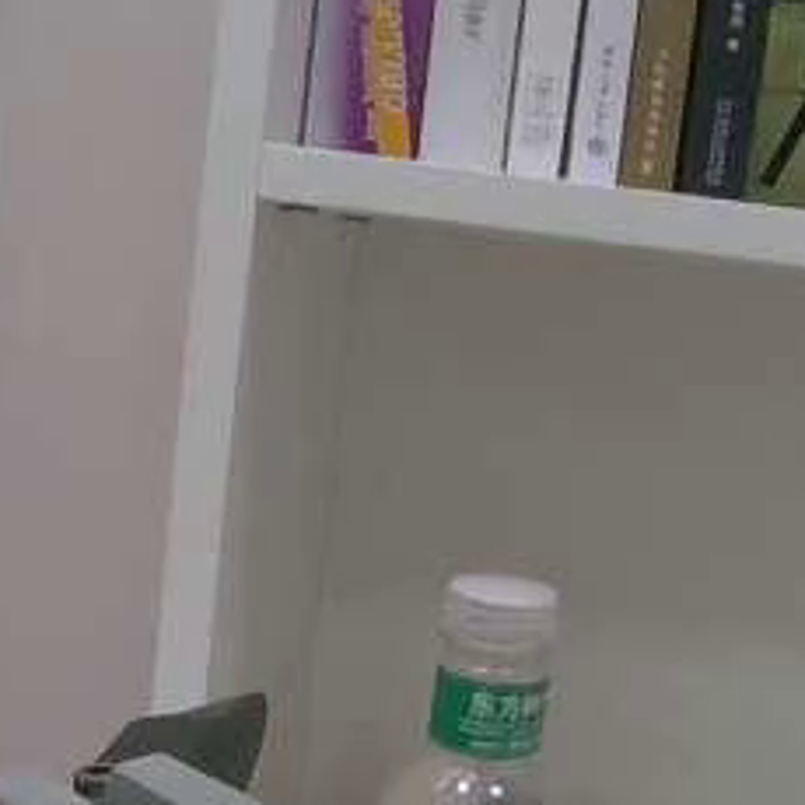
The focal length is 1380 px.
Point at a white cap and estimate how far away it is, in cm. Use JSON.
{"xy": [495, 610], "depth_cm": 47.4}
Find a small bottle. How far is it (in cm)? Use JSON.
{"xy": [470, 789], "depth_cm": 47.8}
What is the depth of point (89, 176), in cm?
69.7
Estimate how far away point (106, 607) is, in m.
0.722
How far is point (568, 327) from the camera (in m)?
0.689
